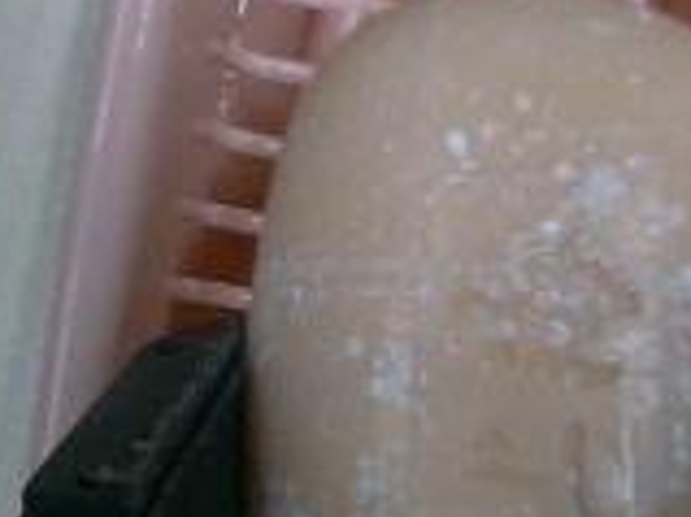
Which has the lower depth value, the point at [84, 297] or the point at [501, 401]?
the point at [501, 401]

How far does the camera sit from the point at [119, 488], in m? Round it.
0.07 metres

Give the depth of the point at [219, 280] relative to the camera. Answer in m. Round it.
0.13 metres

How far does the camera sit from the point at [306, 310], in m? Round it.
0.08 metres

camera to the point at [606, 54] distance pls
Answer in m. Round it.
0.08 metres

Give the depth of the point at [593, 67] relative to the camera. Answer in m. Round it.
0.08 metres

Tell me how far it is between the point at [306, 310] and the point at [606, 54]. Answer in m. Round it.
0.03 metres

